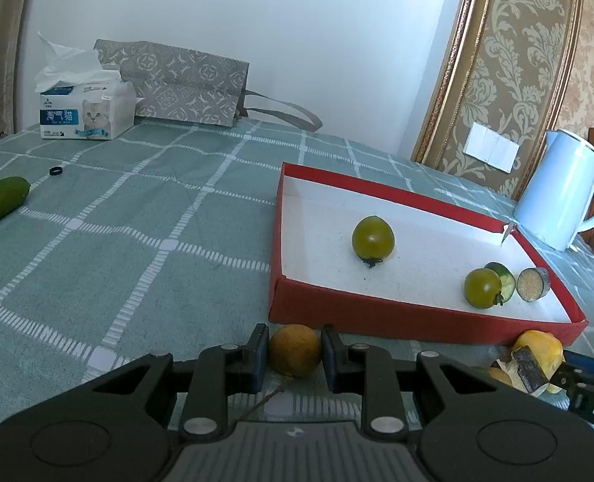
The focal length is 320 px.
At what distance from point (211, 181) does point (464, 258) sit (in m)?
0.282

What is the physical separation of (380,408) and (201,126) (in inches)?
20.14

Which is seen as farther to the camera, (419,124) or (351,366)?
(419,124)

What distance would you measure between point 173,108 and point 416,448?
1.748ft

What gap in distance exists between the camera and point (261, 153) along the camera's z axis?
17.19 inches

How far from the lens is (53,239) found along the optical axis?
0.187m

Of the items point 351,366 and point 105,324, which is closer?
point 351,366

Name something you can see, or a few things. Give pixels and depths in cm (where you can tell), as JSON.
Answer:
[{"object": "round brown fruit", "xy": [295, 355], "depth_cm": 13.0}, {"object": "tissue box", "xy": [84, 113], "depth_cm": 33.5}, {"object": "small black ring", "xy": [56, 171]}, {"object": "red tray", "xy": [382, 319], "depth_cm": 18.0}]

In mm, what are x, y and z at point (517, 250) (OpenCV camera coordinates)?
(286, 8, 342)

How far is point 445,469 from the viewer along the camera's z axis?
0.042 m

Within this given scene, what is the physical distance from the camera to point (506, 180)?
29.69 inches

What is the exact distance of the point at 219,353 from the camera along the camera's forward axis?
0.095 m

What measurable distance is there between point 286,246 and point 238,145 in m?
0.252

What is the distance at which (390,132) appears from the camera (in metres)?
0.787

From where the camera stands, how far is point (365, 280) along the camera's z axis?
236 millimetres

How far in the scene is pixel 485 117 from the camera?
670 millimetres

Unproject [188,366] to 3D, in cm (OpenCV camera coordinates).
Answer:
(-3.6, 4.1, 9.5)

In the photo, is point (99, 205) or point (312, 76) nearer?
point (99, 205)
